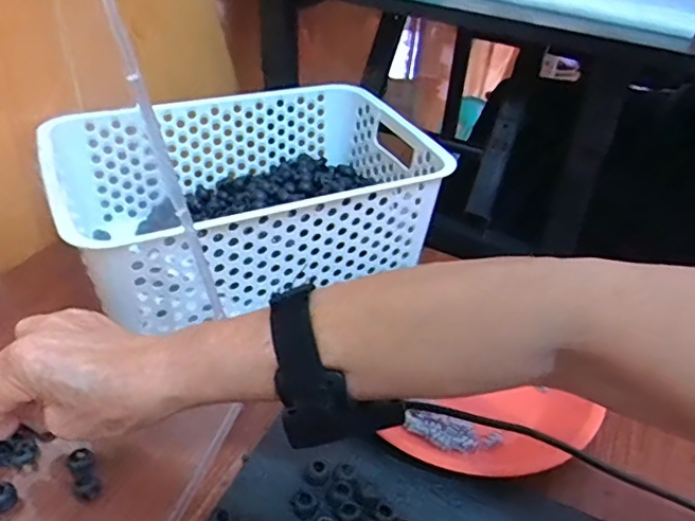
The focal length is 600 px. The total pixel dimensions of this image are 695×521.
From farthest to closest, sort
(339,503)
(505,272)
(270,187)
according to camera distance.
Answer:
1. (270,187)
2. (339,503)
3. (505,272)

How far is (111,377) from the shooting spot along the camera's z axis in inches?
12.16

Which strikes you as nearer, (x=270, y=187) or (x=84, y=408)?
(x=84, y=408)

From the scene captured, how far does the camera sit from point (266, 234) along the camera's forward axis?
45.1 cm

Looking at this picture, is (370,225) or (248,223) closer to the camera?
(248,223)

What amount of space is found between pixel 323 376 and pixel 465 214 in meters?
0.419

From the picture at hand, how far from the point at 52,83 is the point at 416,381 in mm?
414

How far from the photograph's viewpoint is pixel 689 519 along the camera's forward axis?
383mm

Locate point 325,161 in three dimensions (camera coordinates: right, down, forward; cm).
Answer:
(-2.4, -10.8, 65.6)

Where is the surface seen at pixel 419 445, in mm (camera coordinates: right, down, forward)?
(46, 119, 387)

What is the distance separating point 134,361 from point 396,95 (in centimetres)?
153.2

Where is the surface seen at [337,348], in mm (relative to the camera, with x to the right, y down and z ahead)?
(-5, 43, 291)

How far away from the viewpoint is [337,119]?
63.4 cm

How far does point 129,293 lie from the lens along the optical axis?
16.58 inches

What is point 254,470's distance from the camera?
0.382 m

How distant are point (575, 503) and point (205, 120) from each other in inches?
17.62

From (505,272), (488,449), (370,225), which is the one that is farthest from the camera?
(370,225)

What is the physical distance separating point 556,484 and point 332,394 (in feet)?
0.595

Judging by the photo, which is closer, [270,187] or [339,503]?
[339,503]

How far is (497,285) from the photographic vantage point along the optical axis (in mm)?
272

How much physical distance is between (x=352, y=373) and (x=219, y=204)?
13.71 inches

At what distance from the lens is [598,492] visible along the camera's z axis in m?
0.388

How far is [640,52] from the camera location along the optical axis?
0.492m
